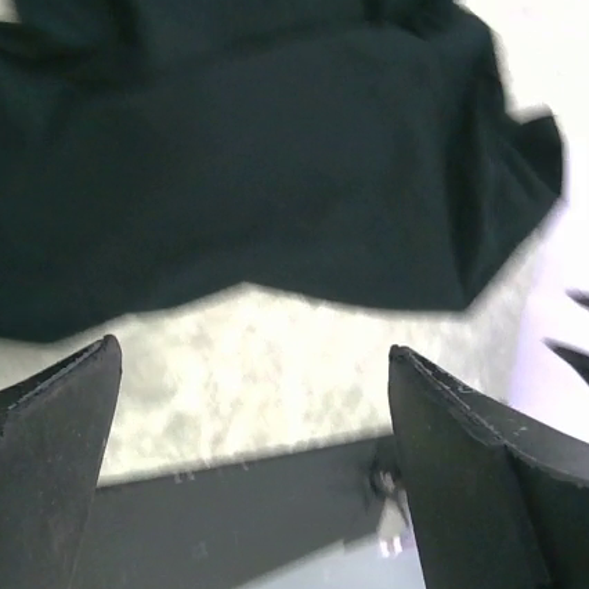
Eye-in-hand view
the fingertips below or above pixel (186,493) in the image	above
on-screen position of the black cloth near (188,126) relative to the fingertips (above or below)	above
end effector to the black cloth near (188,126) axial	7.2 in
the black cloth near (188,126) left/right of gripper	left
